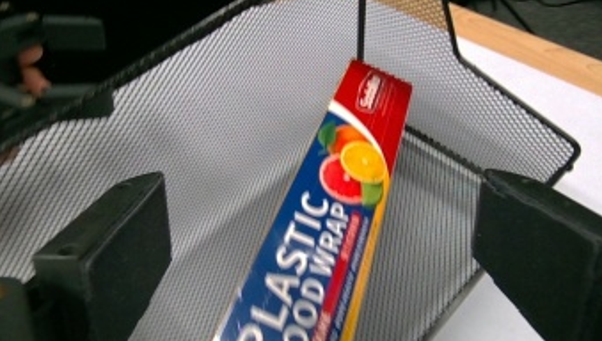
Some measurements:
Query: Which object, pixel (185, 219) or pixel (299, 210), has more distance to the camera?
Result: Pixel (185, 219)
Query: what is distance between pixel (384, 253) and pixel (185, 219)
Use mm.
Result: About 161 millimetres
Query: Distance between pixel (403, 111) and pixel (299, 210) please
Use mm.
Result: About 117 millimetres
